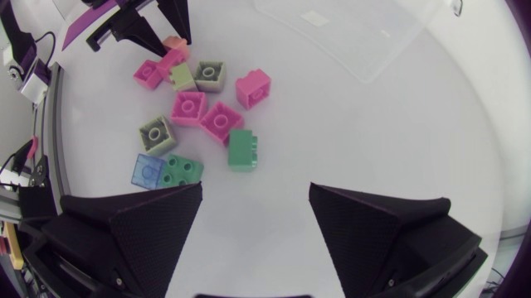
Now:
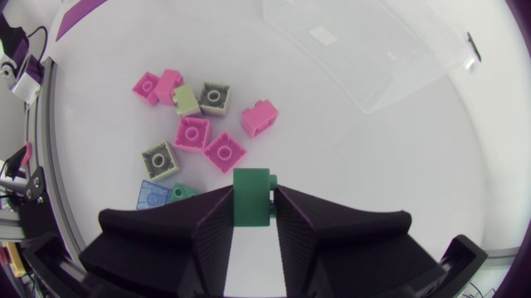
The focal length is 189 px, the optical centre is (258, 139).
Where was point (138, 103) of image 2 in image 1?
[139, 88]
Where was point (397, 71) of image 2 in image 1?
[393, 47]
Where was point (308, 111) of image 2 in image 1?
[304, 82]
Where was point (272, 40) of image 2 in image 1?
[265, 25]
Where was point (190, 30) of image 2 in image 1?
hidden
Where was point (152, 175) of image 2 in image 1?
[147, 148]
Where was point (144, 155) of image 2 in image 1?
[141, 130]
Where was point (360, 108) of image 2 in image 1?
[358, 79]
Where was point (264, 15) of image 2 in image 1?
[256, 5]
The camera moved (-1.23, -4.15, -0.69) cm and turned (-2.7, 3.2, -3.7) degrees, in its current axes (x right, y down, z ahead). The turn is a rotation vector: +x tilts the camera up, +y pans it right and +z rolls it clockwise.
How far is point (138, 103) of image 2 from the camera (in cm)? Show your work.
Same point in image 1: (139, 88)
Lens distortion: too large to triangulate
Depth ≈ 20.3 cm
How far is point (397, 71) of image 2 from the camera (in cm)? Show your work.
Same point in image 1: (393, 47)
Lens distortion: too large to triangulate
Depth ≈ 27.2 cm
